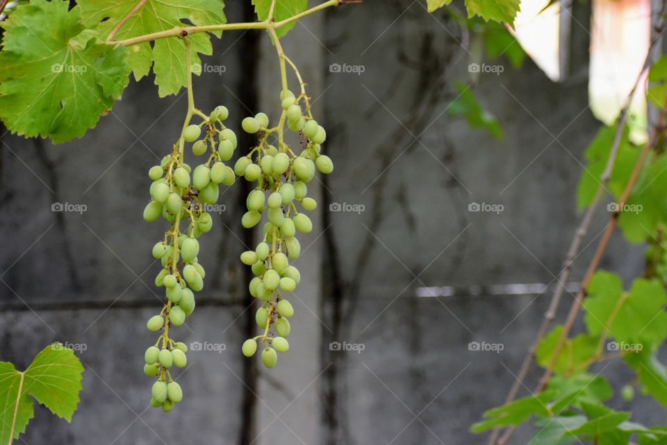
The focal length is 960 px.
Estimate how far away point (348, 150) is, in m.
1.511
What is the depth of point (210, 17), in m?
0.724
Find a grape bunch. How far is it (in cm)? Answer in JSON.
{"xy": [179, 245], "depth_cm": 68.7}
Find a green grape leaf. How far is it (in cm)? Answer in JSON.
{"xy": [568, 352], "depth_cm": 125.8}
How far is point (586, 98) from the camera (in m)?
1.634
